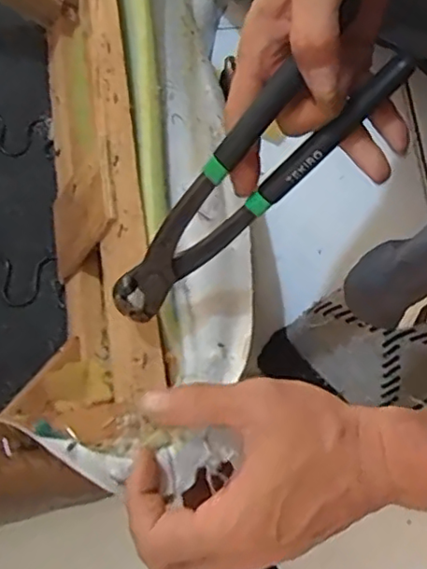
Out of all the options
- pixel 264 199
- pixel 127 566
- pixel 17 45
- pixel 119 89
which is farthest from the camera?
pixel 17 45

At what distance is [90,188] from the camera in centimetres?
43.8

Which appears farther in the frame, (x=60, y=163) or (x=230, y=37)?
(x=230, y=37)

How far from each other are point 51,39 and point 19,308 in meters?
0.272

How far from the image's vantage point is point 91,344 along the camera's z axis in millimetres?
472

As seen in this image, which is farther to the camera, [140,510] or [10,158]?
[10,158]

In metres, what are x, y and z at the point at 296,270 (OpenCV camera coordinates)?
(0.078, -0.016, 0.550)

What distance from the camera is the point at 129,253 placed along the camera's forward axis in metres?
0.417

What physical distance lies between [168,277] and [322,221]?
0.235m

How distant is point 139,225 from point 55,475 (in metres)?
0.160

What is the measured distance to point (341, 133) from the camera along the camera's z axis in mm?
323

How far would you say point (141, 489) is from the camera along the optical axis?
1.138 ft

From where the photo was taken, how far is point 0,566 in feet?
1.656

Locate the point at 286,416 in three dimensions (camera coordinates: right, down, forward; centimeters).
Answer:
(4.2, 6.9, 34.4)

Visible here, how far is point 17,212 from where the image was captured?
0.524 m

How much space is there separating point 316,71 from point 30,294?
0.319 metres

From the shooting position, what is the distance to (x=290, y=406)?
1.140ft

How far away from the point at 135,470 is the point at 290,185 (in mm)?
179

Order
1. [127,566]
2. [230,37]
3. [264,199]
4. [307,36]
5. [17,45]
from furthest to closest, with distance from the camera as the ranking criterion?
[230,37] → [17,45] → [127,566] → [264,199] → [307,36]

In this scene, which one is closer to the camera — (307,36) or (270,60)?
(307,36)

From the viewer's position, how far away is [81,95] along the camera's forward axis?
0.517 meters

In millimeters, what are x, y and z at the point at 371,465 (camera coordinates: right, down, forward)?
(85, 93, 332)
